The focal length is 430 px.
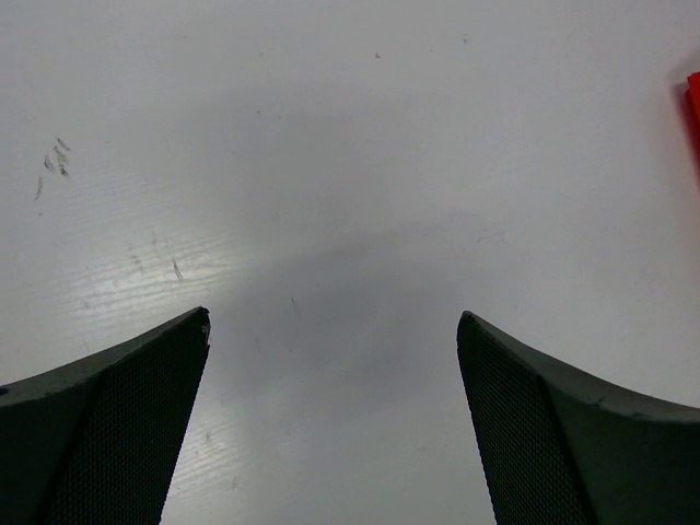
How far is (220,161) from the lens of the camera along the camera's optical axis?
308mm

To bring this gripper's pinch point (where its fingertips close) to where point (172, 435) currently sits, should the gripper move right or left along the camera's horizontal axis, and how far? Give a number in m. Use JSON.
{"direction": "left", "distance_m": 0.043}

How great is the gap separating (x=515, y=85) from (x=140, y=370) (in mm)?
378

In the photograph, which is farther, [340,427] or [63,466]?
[340,427]

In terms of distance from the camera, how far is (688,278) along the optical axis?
41.0 cm

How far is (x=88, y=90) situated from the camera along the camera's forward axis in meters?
0.288

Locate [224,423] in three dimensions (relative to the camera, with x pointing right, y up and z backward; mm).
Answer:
(-88, -113, -304)

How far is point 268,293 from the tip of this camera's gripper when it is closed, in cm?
17.3

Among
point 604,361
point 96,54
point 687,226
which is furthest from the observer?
point 687,226

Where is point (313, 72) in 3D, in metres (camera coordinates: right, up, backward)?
(-0.027, 0.147, -0.326)

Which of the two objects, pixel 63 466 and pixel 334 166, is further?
pixel 334 166

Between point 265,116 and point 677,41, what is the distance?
410 millimetres

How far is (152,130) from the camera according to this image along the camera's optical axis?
297mm

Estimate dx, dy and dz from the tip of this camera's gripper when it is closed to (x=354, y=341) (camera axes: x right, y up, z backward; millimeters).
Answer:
(11, -41, -179)

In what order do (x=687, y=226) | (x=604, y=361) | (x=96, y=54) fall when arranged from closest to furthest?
(x=96, y=54), (x=604, y=361), (x=687, y=226)

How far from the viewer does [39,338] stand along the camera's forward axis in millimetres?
277

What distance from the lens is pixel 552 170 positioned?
14.79 inches

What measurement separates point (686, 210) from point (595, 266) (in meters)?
0.122

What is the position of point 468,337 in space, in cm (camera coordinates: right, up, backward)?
(3.8, -2.3, -13.6)

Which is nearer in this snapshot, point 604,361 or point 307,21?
point 307,21

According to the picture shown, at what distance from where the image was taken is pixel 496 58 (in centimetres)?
36.5

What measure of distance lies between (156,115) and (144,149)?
0.026m

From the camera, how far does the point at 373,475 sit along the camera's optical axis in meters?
0.329

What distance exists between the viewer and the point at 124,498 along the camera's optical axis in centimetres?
9.4

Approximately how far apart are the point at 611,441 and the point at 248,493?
0.993 ft

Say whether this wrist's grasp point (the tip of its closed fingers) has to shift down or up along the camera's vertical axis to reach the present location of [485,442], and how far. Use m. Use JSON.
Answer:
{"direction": "down", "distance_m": 0.032}

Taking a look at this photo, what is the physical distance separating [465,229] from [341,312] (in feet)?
0.406
